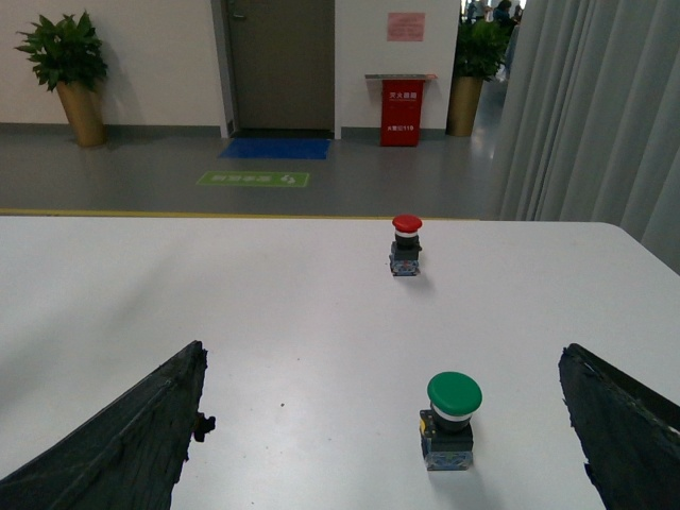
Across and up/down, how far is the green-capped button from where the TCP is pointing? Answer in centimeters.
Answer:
Needs 6.9 cm right and 15.4 cm down to point at the green-capped button.
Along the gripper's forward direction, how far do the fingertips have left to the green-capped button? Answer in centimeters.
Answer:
Close to 13.0 cm.
